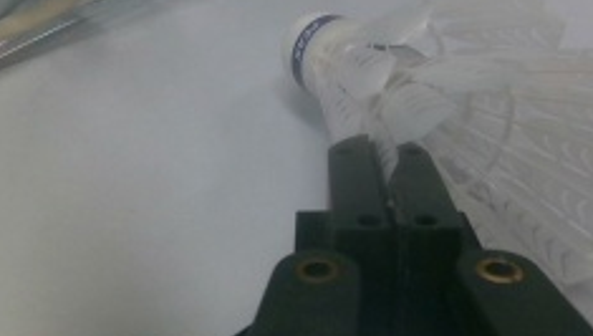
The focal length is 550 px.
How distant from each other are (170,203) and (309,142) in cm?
4.4

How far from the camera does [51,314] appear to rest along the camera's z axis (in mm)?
143

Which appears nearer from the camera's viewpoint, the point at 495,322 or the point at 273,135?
the point at 495,322

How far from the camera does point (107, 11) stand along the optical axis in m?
0.232

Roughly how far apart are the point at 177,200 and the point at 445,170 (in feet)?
0.252

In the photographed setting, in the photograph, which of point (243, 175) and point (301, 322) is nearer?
point (301, 322)

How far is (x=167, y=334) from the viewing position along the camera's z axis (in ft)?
0.437

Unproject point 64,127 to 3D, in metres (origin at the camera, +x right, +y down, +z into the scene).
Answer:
(-0.078, -0.014, 0.188)

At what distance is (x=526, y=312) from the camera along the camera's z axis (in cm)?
6.2

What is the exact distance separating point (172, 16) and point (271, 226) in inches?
4.51

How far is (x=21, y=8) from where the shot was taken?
0.225 meters

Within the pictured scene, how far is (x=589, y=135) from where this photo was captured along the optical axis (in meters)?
0.118

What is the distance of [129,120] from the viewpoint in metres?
0.185

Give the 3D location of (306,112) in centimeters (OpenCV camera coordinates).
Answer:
(0.3, -1.8, 17.3)

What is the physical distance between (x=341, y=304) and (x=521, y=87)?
0.080m

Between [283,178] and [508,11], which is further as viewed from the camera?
[283,178]

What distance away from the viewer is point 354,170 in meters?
0.097
